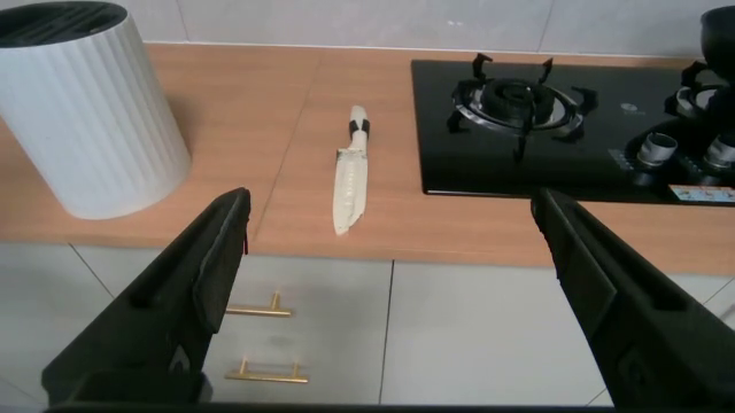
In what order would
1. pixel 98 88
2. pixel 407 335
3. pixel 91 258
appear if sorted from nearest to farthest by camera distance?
pixel 98 88 < pixel 91 258 < pixel 407 335

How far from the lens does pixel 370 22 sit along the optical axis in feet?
2.666

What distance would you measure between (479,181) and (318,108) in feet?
0.963

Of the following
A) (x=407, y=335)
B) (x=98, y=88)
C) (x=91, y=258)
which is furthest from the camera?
(x=407, y=335)

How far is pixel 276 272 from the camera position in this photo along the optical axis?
473mm

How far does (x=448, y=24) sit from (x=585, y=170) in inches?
18.41

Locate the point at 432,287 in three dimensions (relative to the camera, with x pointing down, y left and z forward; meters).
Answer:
(0.106, -0.089, 0.492)

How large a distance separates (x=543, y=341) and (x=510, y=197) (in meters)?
0.288

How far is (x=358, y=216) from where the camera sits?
443 millimetres

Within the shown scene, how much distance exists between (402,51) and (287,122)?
351 millimetres

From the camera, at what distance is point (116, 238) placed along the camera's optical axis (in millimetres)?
425

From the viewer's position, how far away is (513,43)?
83.0 cm

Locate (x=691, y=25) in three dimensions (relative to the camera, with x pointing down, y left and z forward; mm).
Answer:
(-389, -704, 796)

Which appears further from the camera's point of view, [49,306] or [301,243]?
[49,306]

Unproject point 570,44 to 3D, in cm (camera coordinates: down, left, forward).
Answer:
(-36.2, -45.9, 82.6)

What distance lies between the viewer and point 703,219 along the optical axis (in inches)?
18.25

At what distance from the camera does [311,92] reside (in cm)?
66.3

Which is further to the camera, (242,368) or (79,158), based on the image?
(242,368)

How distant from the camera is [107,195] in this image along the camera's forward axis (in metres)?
0.407

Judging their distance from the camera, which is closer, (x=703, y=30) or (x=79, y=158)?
(x=79, y=158)

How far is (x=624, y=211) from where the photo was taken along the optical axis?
469mm

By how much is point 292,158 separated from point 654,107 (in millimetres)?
626

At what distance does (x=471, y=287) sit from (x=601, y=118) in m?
0.376
